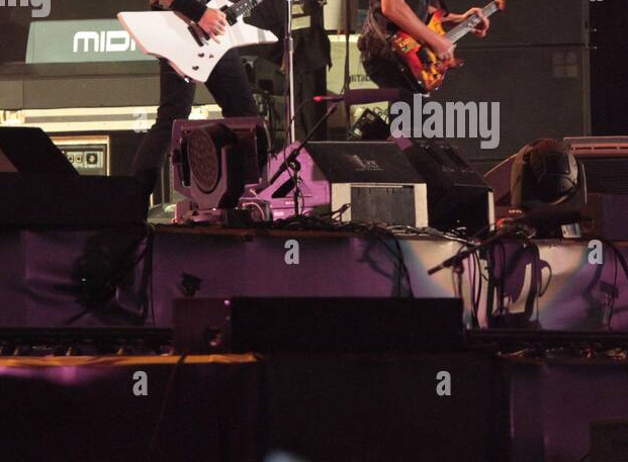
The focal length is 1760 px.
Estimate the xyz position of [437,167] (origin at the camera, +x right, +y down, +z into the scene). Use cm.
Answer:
(44, -23, 629)

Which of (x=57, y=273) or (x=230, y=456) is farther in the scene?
(x=57, y=273)

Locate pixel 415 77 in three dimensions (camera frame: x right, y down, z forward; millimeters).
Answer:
(438, -668, 7646)

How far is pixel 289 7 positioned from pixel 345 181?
1733 millimetres

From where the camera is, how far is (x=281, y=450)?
12.7ft

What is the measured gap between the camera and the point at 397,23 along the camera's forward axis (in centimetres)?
748

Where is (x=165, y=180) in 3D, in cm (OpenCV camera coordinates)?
(-80, -27, 959)

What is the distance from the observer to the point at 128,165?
9.27 m

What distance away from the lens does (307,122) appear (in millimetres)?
9115

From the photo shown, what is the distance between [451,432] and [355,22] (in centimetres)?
573

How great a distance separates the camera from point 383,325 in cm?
406

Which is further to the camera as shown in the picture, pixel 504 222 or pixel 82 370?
pixel 504 222

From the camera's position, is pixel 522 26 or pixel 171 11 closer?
pixel 171 11

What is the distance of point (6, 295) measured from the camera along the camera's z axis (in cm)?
504

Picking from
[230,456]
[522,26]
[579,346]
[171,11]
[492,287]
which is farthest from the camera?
[522,26]

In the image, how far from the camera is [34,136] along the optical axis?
5.57 meters

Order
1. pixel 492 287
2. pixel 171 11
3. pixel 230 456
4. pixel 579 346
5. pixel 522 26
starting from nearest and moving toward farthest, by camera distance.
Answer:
pixel 230 456 → pixel 579 346 → pixel 492 287 → pixel 171 11 → pixel 522 26

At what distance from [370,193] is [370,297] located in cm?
182

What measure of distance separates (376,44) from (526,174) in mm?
1612

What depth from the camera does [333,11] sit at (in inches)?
374

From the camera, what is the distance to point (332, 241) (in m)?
5.39

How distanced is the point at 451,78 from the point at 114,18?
2425 mm

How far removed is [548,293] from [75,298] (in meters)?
1.54
